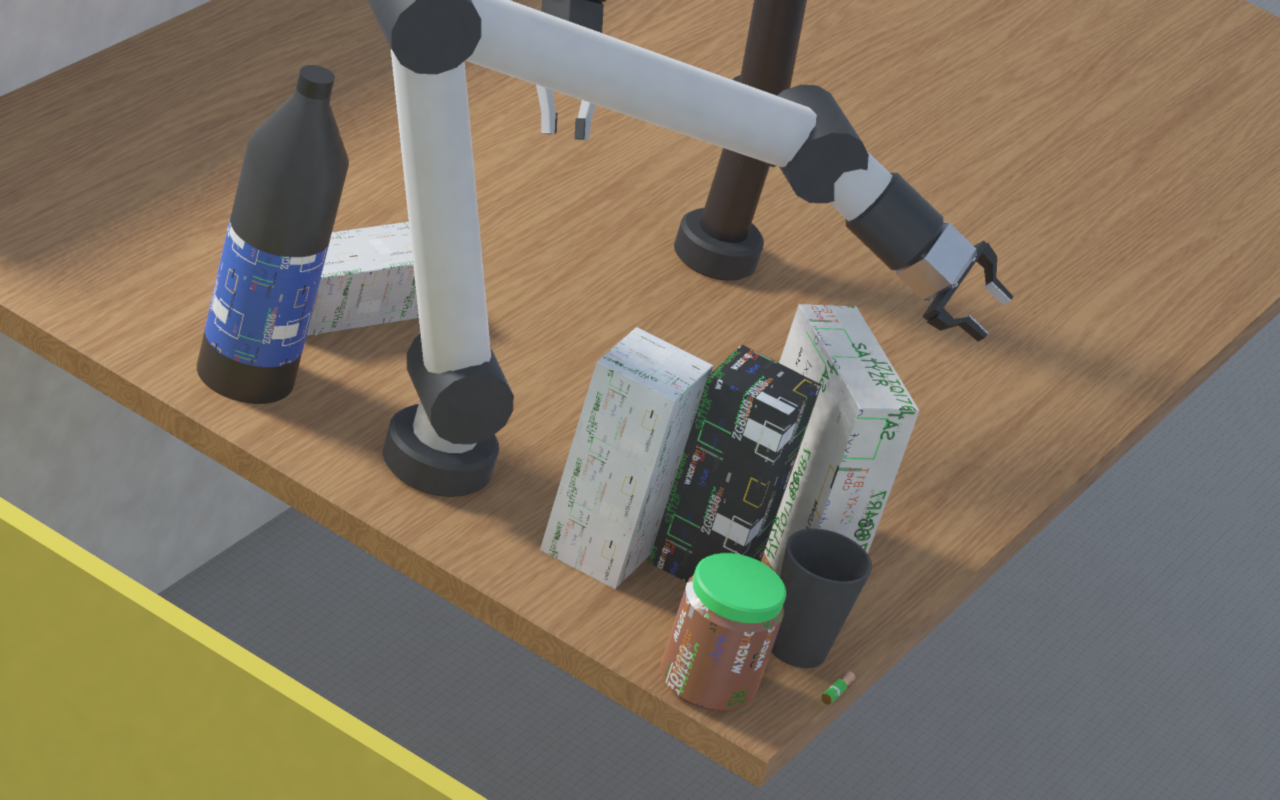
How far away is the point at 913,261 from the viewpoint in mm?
3269

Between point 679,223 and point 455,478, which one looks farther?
point 679,223

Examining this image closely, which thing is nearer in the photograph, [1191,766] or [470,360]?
[470,360]

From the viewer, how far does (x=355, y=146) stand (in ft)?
11.878

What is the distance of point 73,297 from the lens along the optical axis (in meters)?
3.273

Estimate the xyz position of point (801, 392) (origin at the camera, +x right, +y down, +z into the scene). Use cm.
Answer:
(13.5, -0.6, 307.1)

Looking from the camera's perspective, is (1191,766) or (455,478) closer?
(455,478)

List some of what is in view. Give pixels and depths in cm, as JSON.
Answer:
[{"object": "box", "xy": [735, 462], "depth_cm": 308.0}, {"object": "battery", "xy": [838, 688], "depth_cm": 306.7}]

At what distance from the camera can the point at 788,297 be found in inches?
141.52

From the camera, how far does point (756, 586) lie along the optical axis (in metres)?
2.984

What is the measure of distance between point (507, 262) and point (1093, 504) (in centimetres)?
177.2

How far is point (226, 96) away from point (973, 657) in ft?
4.940

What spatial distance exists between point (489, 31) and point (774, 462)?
0.439m

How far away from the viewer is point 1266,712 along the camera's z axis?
188.25 inches

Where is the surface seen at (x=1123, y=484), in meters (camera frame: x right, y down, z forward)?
(0.680, 0.119, 5.155)

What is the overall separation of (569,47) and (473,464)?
39.0 centimetres

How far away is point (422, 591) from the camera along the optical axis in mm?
4528

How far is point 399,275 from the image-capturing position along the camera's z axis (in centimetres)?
334.1
